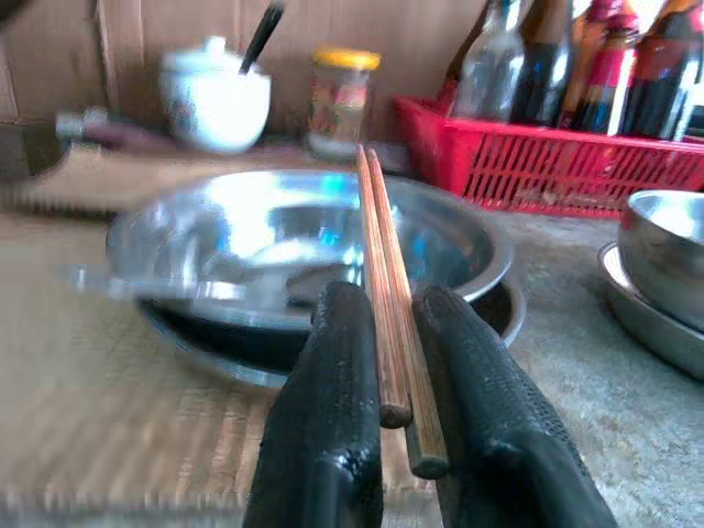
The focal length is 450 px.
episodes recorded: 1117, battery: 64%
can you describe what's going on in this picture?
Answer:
a black gripper is holding a pair of wooden chopsticks in front of some shiny metal bowls on a grey surface. behind them are a white lidded pot, a jar with a yellow lid and a red plastic basket of bottles. there's brown, cardboard-looking material on the left.
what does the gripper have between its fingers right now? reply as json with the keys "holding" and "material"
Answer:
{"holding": "chopsticks", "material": "wood"}
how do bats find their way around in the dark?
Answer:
many bats use echolocation, making high-pitched sounds and listening for the echoes.
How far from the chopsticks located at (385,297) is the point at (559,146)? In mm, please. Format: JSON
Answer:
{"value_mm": 351}
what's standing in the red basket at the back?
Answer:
several glass bottles
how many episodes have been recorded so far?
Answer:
1117 episodes
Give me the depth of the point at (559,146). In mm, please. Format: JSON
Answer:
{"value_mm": 396}
